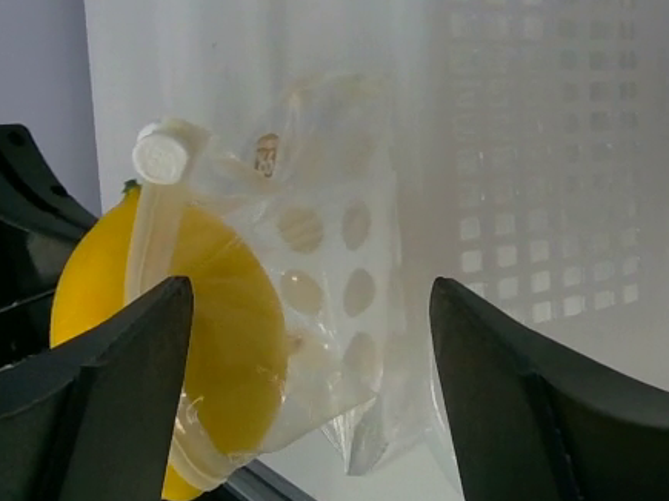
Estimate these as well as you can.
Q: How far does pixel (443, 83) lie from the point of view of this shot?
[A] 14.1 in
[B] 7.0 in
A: B
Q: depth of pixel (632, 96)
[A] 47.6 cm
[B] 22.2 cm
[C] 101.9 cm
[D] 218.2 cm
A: B
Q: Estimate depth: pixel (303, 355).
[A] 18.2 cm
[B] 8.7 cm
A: A
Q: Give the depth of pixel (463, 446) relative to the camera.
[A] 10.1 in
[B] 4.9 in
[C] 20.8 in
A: B
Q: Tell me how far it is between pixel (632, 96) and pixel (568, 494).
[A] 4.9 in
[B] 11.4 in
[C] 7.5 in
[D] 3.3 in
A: C
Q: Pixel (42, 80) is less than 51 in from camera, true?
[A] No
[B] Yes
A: B
